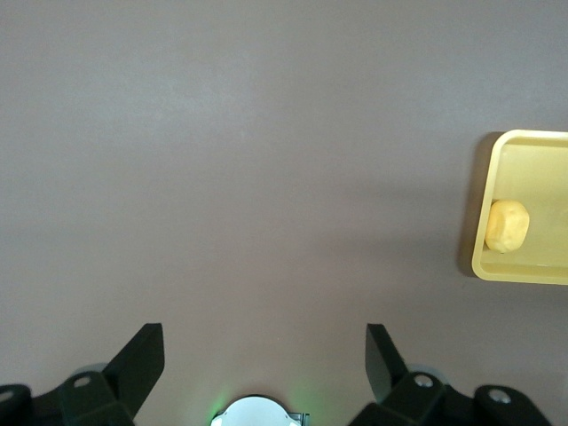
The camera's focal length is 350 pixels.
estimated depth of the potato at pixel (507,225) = 56.5 centimeters
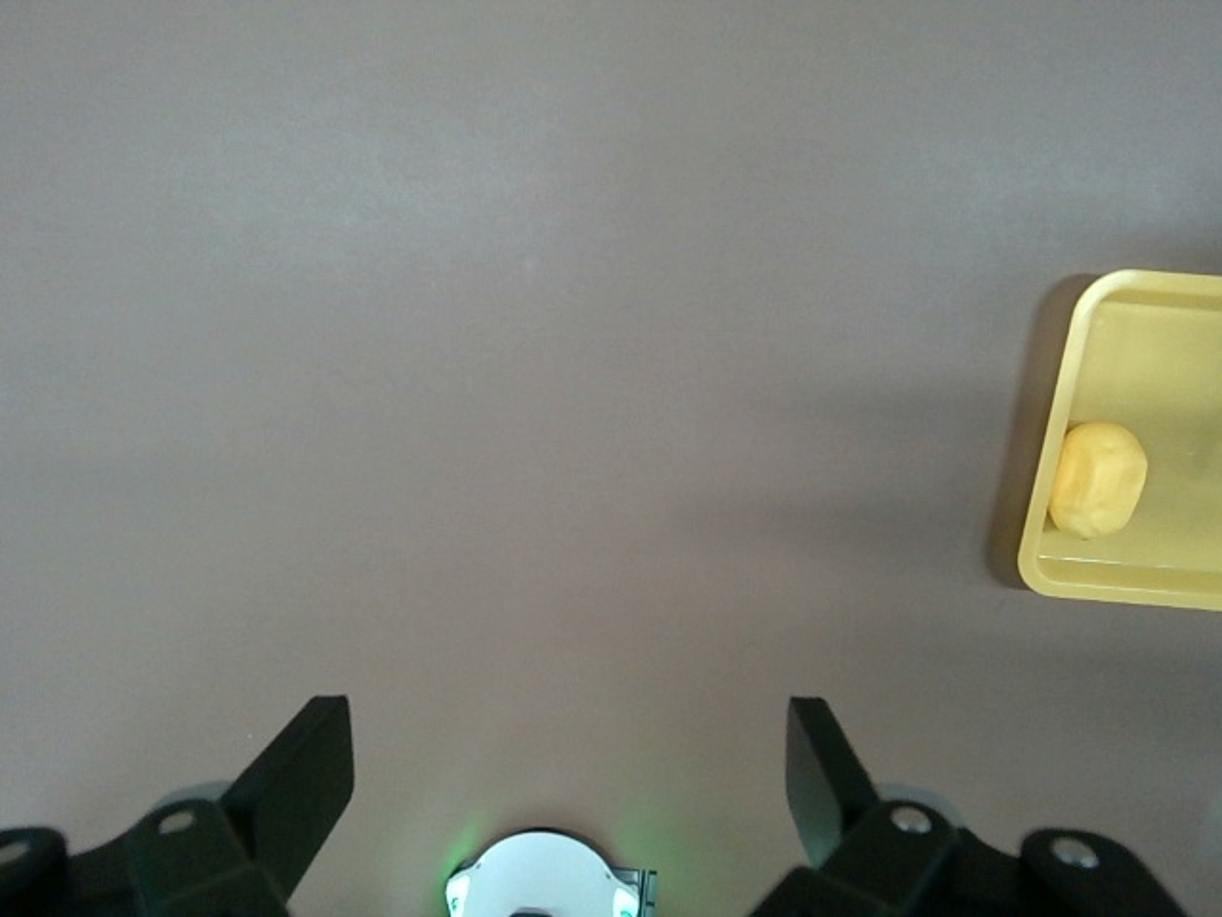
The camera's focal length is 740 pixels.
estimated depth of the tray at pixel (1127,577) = 61.0 centimeters
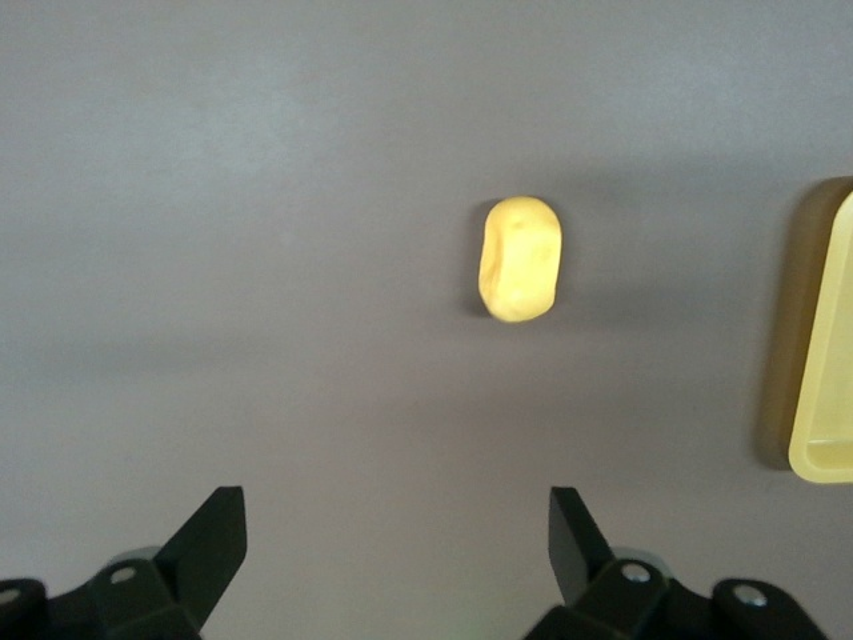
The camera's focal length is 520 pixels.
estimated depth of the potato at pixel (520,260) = 36.3 centimeters
